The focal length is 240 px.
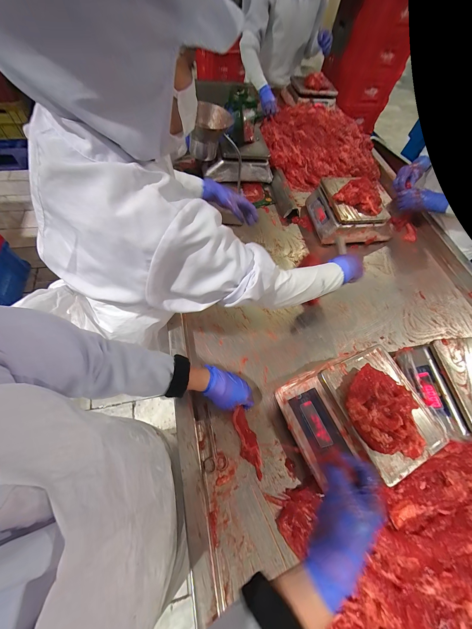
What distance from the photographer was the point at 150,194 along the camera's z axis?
1.004 feet

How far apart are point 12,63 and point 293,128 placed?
3.590 feet

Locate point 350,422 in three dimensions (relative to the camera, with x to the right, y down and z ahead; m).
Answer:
(0.208, 0.198, 0.429)

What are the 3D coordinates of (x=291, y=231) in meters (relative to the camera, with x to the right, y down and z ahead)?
(0.205, -0.303, 0.860)

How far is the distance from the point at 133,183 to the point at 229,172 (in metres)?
0.71

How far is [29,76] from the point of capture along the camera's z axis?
0.777 ft

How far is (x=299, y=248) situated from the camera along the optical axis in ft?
2.71

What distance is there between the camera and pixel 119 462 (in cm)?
23.5

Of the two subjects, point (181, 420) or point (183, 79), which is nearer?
point (183, 79)

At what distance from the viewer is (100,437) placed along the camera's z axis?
0.23 metres

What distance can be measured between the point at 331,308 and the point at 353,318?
7.0 centimetres

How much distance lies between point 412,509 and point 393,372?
0.26 metres

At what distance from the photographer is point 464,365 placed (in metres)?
0.55

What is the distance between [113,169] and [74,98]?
0.220ft

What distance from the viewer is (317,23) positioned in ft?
3.93

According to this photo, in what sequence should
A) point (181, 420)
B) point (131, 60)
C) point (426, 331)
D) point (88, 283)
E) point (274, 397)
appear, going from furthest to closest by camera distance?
point (426, 331), point (274, 397), point (181, 420), point (88, 283), point (131, 60)

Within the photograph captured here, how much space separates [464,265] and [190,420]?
1.02 m

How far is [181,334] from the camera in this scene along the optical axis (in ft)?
1.89

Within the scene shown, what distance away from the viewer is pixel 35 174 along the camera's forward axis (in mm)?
341

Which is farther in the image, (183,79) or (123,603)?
(183,79)

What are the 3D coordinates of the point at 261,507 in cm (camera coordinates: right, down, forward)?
(5.1, 38.4, 46.6)

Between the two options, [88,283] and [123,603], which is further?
[88,283]

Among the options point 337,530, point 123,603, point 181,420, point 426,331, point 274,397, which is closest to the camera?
point 123,603
